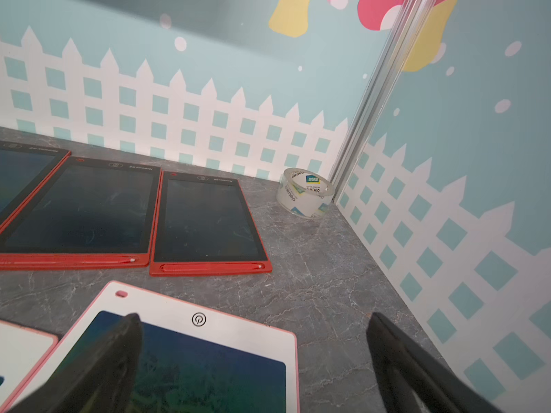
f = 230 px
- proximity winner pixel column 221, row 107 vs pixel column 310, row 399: Pixel column 310, row 399
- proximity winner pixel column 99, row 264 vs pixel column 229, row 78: Pixel column 99, row 264
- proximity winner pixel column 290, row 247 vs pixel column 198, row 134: Pixel column 290, row 247
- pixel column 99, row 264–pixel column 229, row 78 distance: 39.3cm
